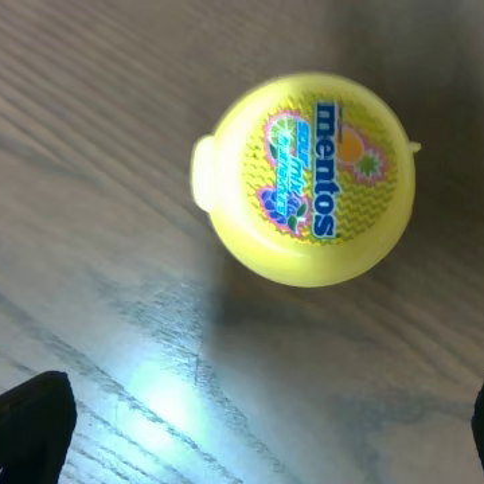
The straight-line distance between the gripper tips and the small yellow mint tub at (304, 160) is two inches.
